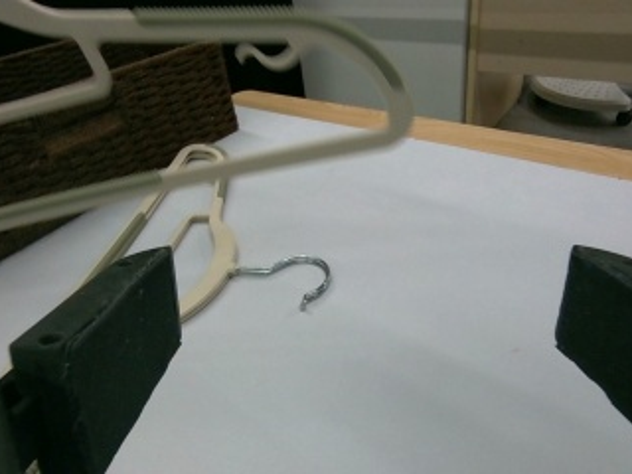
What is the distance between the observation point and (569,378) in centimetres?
23.3

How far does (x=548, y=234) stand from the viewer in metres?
0.326

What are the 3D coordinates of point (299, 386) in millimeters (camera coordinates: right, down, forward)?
(-10, 90, 258)

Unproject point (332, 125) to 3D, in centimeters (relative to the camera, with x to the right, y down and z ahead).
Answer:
(2.2, -14.2, 54.6)

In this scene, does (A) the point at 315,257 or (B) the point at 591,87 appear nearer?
(A) the point at 315,257

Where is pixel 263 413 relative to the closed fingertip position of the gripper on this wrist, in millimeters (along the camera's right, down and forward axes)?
(-42, 95, 135)

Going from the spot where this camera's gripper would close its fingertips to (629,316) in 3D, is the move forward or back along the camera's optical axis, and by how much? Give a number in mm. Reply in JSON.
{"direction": "back", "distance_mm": 37}

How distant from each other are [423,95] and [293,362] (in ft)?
4.859

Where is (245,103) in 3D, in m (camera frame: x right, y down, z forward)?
(-0.110, -0.211, 0.682)

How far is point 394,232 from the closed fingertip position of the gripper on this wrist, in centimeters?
25.2

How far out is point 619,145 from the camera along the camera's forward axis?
151.5 cm

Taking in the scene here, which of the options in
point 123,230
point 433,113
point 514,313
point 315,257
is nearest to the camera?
point 514,313

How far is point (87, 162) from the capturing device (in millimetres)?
444

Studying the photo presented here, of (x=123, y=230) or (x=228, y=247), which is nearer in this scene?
(x=228, y=247)

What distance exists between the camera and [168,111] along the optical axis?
49.2cm

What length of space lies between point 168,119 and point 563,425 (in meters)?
0.468

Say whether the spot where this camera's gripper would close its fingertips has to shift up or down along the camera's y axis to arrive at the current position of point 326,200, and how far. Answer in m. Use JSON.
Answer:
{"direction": "up", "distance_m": 0.041}

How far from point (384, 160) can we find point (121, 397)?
41.2cm

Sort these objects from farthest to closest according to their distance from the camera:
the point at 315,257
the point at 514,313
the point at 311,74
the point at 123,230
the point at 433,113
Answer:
the point at 311,74 → the point at 433,113 → the point at 123,230 → the point at 315,257 → the point at 514,313

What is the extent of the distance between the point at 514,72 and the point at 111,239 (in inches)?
54.55

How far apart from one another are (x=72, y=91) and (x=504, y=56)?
4.426 feet

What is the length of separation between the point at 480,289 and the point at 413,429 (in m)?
0.114

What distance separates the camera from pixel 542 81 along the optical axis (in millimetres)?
1760

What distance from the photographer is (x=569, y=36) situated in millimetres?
1220

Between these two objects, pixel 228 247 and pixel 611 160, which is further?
pixel 611 160

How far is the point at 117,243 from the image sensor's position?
1.302ft

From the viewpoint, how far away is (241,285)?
33.6 cm
